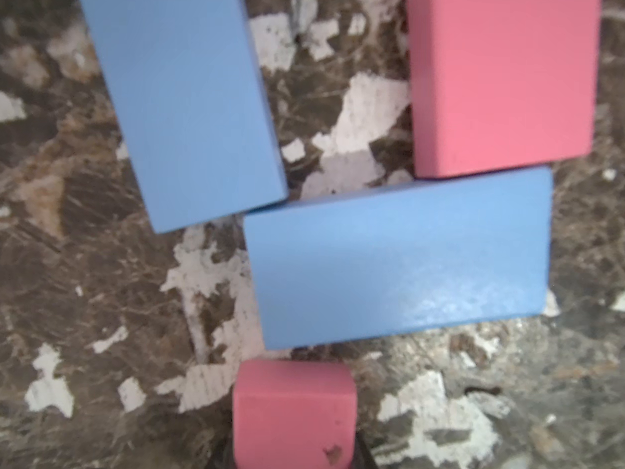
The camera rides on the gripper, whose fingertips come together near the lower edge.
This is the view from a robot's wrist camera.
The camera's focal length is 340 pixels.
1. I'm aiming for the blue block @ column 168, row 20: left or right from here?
Left.
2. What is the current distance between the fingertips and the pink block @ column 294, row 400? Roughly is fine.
About 0.03m.
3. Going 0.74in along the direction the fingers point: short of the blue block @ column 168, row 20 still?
No.
